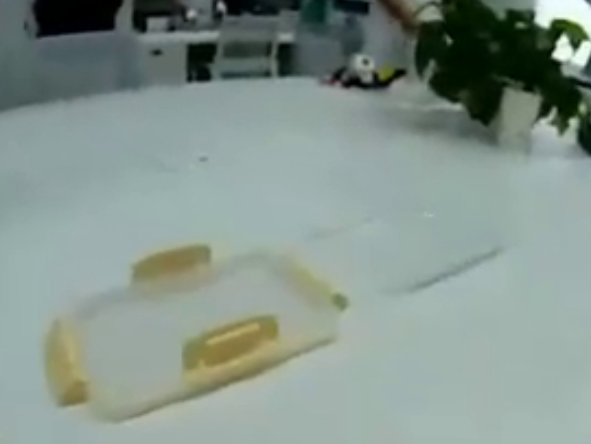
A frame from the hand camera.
- Tell me: the surface at (473, 176) or the surface at (377, 18), which is nearer the camera? Format: JSON
- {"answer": "surface at (473, 176)"}
- Tell me: the surface at (438, 324) or the surface at (211, 134), which is nearer the camera? Format: JSON
- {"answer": "surface at (438, 324)"}
- Tell me: the surface at (530, 79) or the surface at (202, 324), which is nearer the camera? Format: JSON
- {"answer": "surface at (202, 324)"}
- How far would I have to move to get from the surface at (377, 18) to the surface at (211, 134) in a straight line in inches? Format: JSON
- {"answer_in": 43.4}
- What is the depth value of the surface at (195, 364) in inches? Format: JSON
- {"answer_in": 9.6}
- Could you work out the distance between the surface at (195, 364) and the surface at (473, 176) in inches? Format: JSON
- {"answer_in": 20.1}
